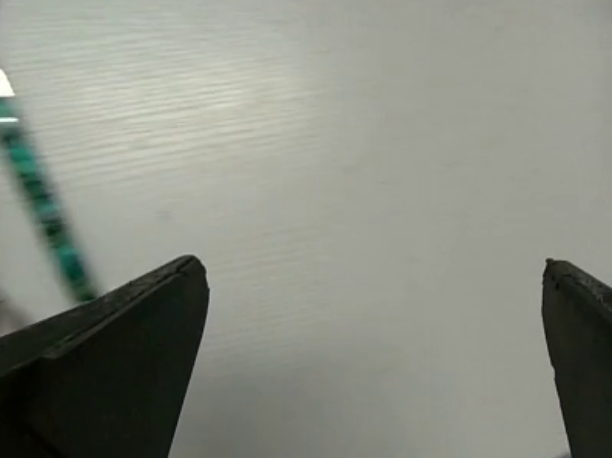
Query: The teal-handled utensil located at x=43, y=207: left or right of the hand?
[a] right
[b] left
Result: b
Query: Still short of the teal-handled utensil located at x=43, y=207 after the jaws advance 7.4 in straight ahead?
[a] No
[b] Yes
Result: a
